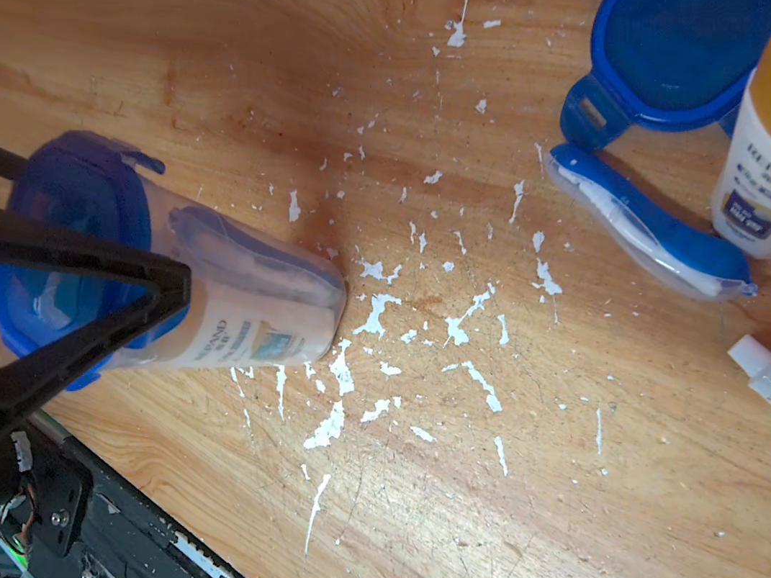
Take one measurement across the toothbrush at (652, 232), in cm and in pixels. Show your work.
Physical size ≈ 10.7 cm
Opposite edges: (545, 159), (744, 296)
Size in the image = √((744 - 545)² + (296 - 159)²) = 242 px
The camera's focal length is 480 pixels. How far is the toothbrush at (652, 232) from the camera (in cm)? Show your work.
Depth = focal length × physical size / size in the image = 480 × 10.7 / 242 = 21.2 cm
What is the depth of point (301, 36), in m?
0.327
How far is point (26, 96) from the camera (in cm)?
46.7
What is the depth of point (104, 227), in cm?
17.4
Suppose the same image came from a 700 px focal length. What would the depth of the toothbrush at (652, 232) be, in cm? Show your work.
Depth = focal length × physical size / size in the image = 700 × 10.7 / 242 = 31.0 cm
